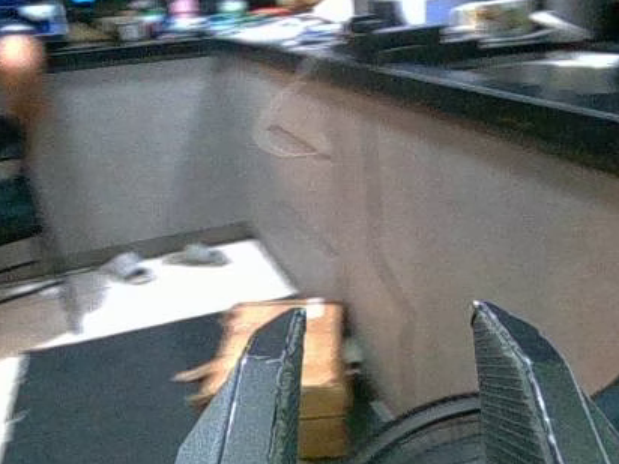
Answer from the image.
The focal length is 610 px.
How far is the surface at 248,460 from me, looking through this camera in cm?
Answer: 7.2 centimeters.
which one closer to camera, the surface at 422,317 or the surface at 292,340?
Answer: The surface at 292,340.
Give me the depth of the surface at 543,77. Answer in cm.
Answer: 86.3 centimeters.
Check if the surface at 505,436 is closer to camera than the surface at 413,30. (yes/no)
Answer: Yes.
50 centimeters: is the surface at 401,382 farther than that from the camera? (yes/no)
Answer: Yes.
